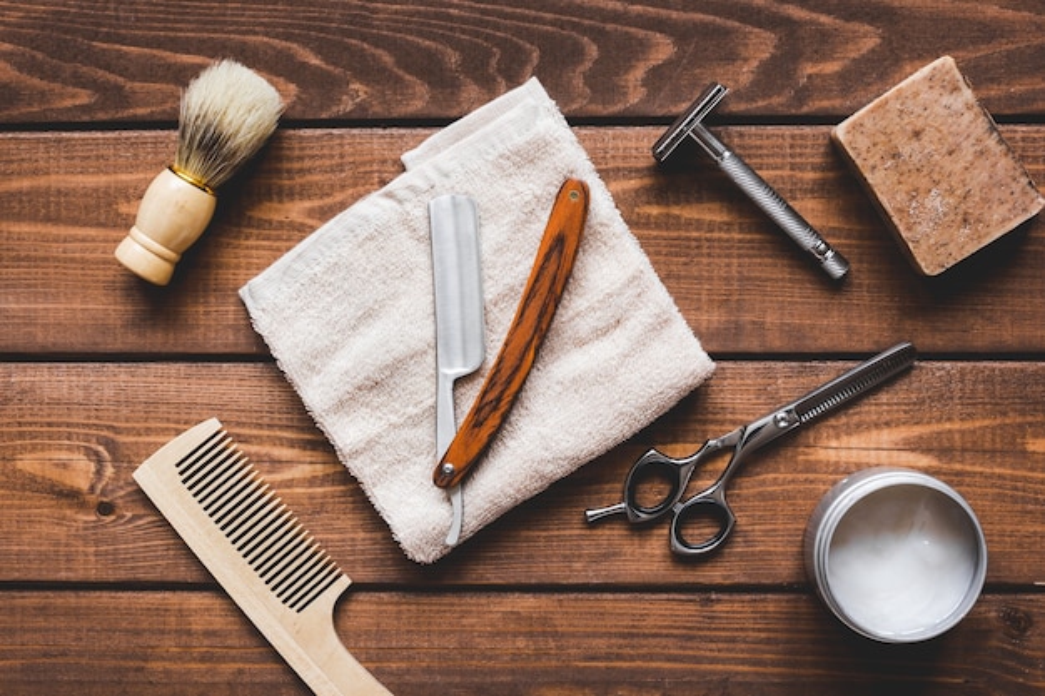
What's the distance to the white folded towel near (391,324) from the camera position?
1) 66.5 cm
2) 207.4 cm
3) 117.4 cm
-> 1
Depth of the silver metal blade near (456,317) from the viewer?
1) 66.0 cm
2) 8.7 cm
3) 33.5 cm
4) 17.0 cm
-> 1
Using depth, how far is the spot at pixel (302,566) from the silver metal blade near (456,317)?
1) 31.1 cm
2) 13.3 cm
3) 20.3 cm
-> 2
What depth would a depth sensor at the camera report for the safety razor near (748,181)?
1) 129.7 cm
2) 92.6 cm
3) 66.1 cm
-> 3
